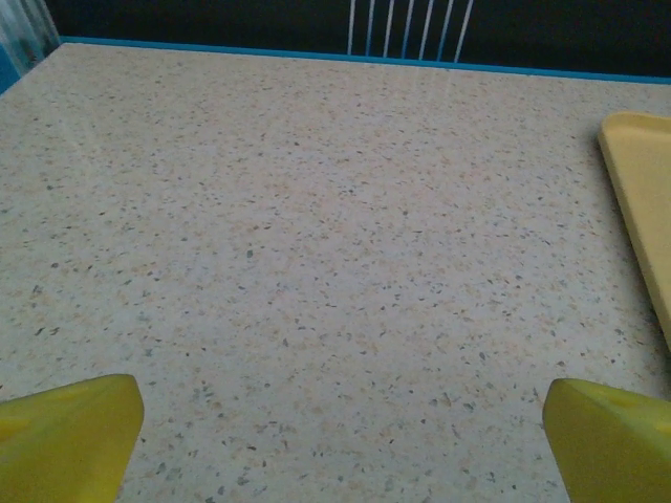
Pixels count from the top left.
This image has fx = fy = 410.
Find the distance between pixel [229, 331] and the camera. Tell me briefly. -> The depth is 187 mm.
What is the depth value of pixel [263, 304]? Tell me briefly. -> 197 mm from the camera.
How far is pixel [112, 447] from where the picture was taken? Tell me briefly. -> Estimated at 84 mm.
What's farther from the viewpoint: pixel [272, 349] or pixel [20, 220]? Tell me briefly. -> My answer is pixel [20, 220].
